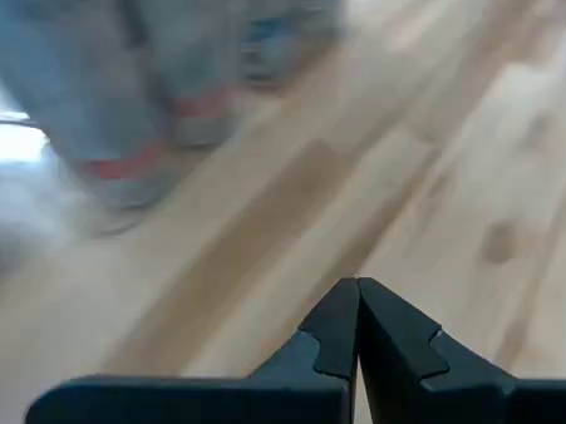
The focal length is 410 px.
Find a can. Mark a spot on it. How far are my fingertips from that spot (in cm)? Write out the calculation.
Where the fingertips would meet: at (362, 297), depth ~ 11.0 cm
Can: at (54, 40), depth ~ 18.3 cm
Ahead = object depth - fingertip depth = 18.3 - 11.0 = 7.3 cm
Right of the fingertips ~ -13.3 cm
Down from the fingertips ~ -10.4 cm
Straight-line distance = sqrt(ahead**2 + right**2 + down**2) = sqrt(7.3**2 + (-13.3)**2 + (-10.4)**2) = 18.4 cm
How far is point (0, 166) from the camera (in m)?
0.31
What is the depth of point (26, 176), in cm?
30.6
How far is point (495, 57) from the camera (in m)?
0.39
